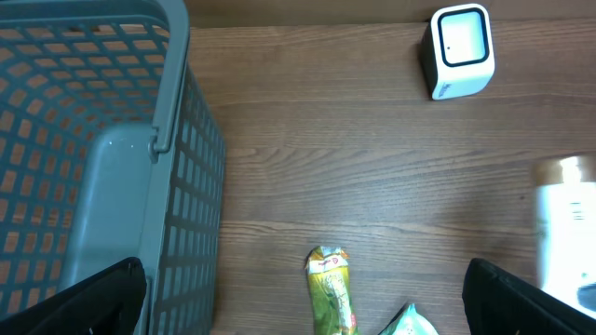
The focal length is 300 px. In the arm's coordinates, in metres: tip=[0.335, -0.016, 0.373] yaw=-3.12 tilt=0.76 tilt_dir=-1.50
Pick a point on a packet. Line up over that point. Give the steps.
Packet: at (326, 261)
Going straight down, the gripper lands at: (310, 265)
Error right in the picture ≈ 0.022 m
Error up in the picture ≈ 0.005 m
Picture right, in the arm's axes = (cos(yaw), sin(yaw)) = (cos(-3.12), sin(-3.12)) = (-1.000, -0.022)
Picture up, in the arm's axes = (-sin(yaw), cos(yaw)) = (0.022, -1.000)
Move = error right * picture right + error up * picture up = 0.022 * (-1.000, -0.022) + 0.005 * (0.022, -1.000) = (-0.022, -0.005) m
Goal = tip + move = (0.335, -0.016) + (-0.022, -0.005) = (0.313, -0.021) m
Length of the move = sqrt((-0.022)^2 + (-0.005)^2) = 0.023 m
Lined up before the move (within 0.02 m)? 0.023 >= 0.02, so no
